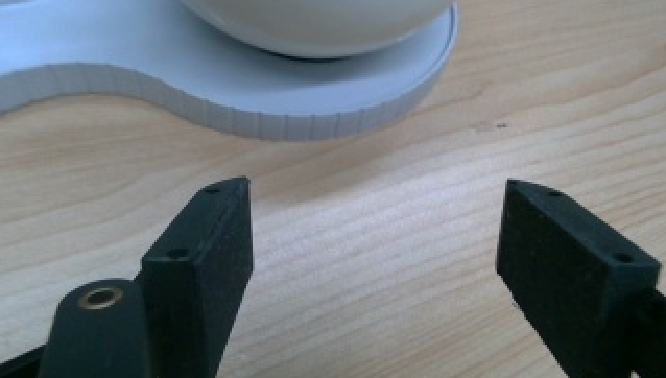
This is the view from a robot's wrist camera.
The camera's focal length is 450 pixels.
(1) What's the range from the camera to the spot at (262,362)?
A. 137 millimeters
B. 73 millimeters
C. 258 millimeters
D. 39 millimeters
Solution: A
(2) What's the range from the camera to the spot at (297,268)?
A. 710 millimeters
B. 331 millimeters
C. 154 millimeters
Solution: C
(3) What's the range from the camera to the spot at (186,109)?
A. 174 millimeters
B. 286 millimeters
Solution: A
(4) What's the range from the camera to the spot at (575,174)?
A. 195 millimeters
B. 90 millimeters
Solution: A
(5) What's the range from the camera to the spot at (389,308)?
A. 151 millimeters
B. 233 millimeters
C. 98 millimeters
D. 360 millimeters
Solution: A
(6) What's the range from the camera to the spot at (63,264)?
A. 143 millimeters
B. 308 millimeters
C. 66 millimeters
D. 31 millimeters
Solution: A
